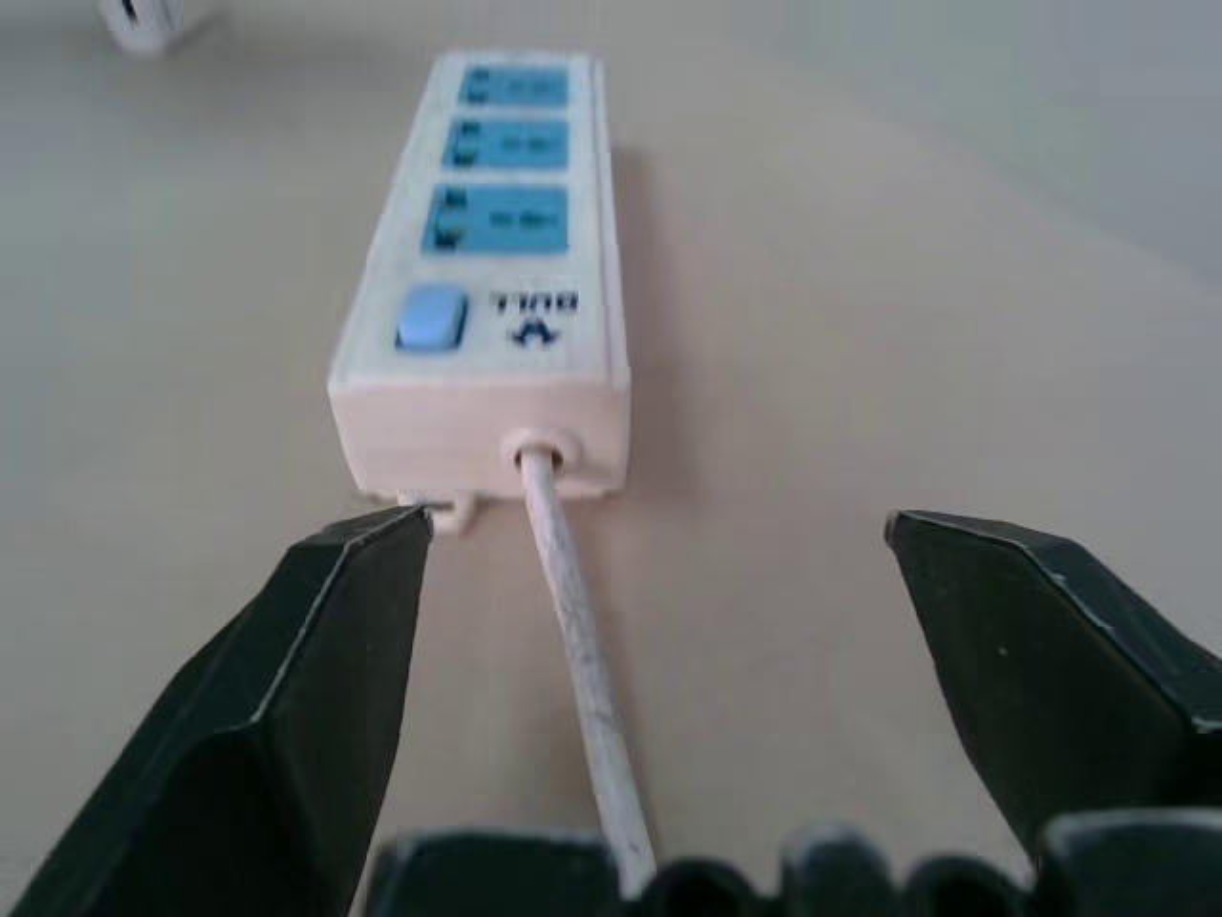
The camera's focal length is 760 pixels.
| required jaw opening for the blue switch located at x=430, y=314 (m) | 0.013 |
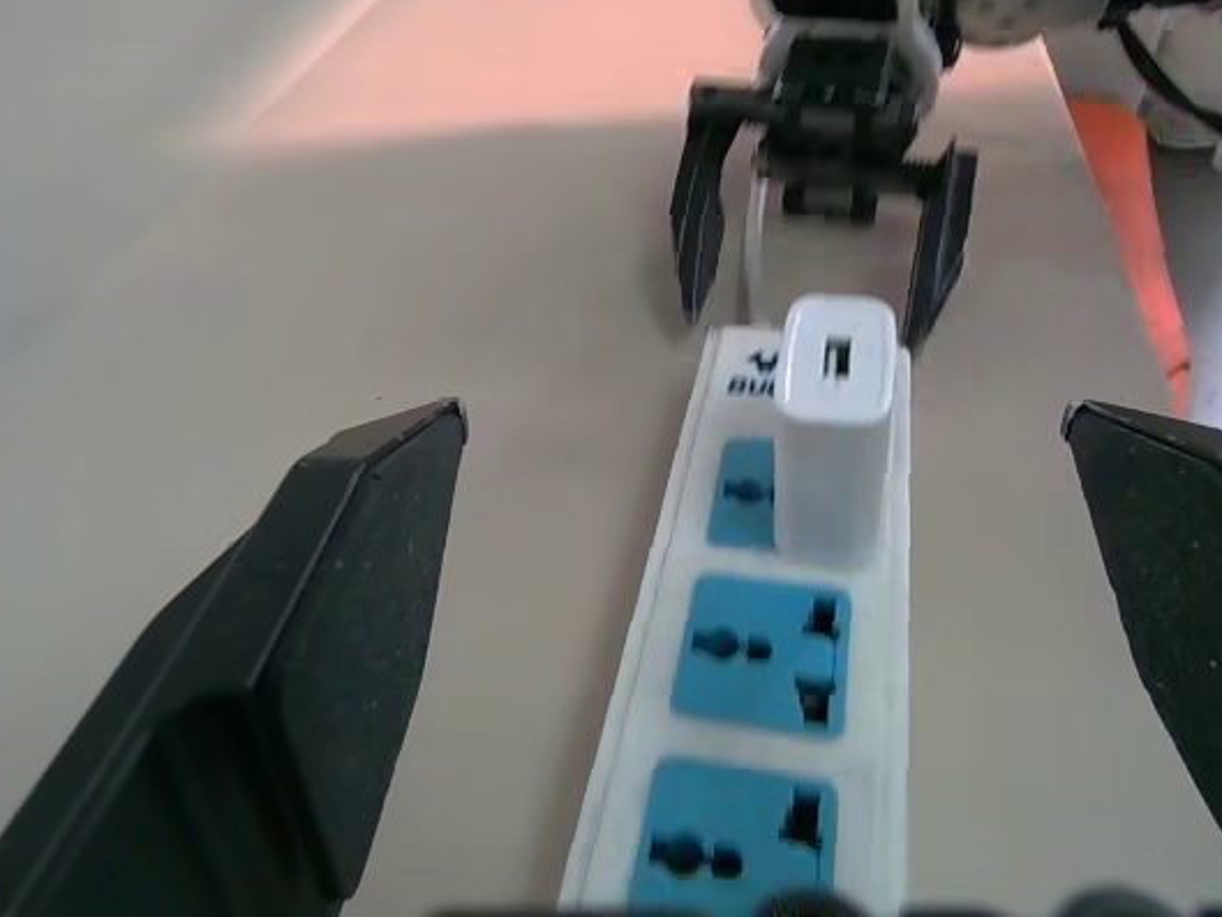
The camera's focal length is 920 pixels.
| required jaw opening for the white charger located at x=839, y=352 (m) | 0.022 |
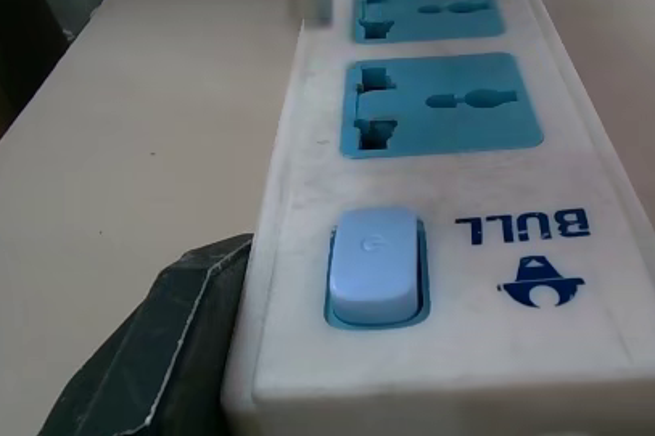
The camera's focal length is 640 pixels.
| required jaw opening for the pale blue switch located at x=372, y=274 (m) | 0.010 |
